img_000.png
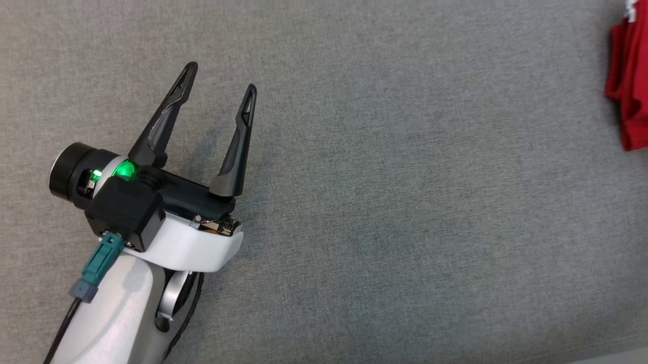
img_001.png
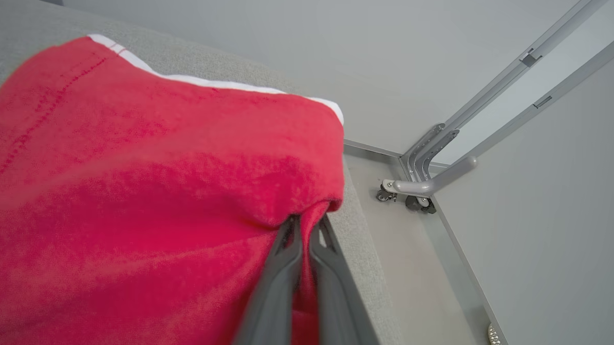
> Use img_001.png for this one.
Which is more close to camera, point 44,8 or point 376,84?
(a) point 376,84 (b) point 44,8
b
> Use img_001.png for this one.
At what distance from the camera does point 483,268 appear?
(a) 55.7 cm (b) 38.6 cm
a
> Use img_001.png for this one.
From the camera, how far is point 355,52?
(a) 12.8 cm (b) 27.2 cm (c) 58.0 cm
c
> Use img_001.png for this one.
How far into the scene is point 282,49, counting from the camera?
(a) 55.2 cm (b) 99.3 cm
a
